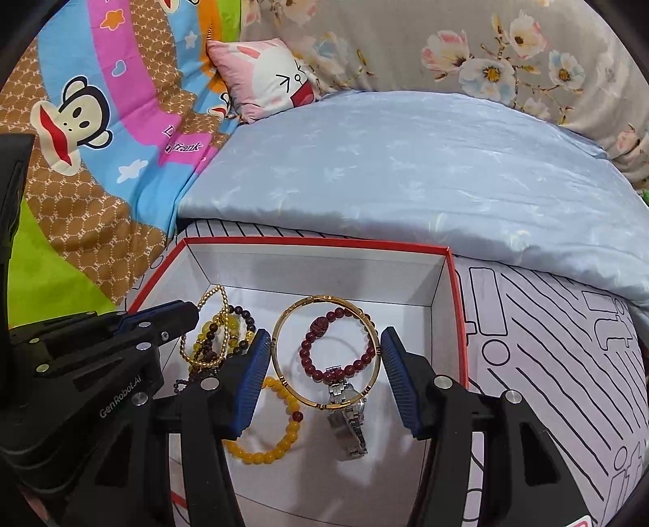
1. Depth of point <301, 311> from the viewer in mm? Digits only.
213
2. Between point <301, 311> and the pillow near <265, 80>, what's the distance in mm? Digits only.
764
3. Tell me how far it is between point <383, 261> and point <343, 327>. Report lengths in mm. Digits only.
62
